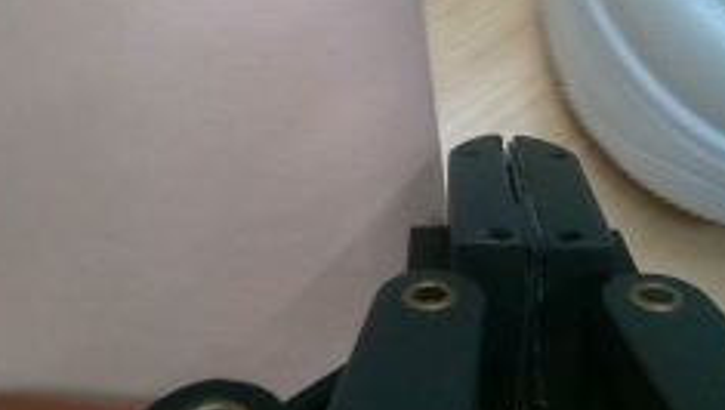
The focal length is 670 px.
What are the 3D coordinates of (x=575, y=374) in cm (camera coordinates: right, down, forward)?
(2.7, 2.1, 8.2)

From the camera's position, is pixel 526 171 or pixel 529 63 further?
pixel 529 63

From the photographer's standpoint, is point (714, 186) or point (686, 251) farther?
point (686, 251)

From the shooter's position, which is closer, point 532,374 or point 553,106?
point 532,374

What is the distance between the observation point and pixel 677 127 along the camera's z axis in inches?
5.85

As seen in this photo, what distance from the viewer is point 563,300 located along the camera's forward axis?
81 millimetres

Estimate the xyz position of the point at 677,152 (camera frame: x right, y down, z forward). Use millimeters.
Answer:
(75, -13, 150)

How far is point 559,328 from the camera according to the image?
82mm

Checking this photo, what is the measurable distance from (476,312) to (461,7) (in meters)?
0.156

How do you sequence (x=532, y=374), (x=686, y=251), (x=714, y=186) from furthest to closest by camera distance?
(x=686, y=251) → (x=714, y=186) → (x=532, y=374)

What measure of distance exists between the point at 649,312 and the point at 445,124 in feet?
0.392

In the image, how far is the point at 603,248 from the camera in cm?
8.1

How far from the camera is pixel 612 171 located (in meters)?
0.180

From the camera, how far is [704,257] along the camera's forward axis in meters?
0.168

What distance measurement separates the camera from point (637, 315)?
0.229ft

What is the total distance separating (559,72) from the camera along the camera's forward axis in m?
0.188

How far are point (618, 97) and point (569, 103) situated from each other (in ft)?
0.077

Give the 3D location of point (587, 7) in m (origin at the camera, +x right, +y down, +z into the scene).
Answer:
(0.060, -0.053, 0.173)

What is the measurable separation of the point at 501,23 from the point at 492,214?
135 millimetres

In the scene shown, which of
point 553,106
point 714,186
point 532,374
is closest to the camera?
point 532,374

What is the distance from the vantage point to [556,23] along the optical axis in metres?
0.189
